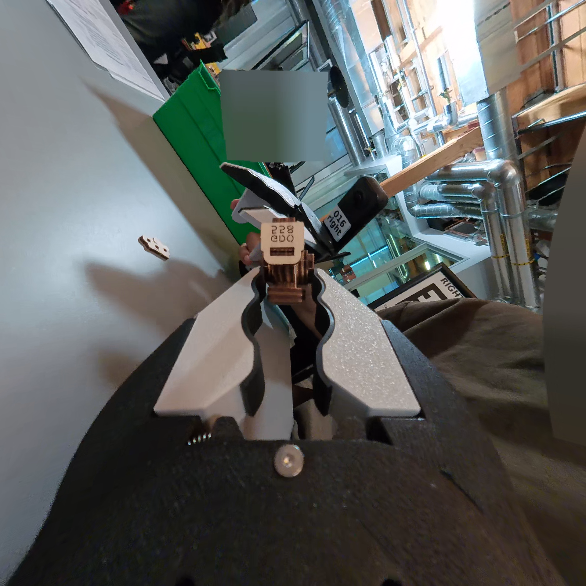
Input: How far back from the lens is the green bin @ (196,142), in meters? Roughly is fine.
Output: It's 0.37 m away.
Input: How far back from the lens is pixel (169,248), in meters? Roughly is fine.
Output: It's 0.23 m away.
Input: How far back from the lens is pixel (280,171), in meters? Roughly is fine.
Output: It's 1.57 m away.
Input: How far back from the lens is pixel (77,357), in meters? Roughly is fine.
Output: It's 0.11 m away.
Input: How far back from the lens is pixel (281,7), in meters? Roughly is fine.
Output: It's 4.88 m away.
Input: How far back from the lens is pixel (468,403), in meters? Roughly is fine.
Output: It's 0.23 m away.
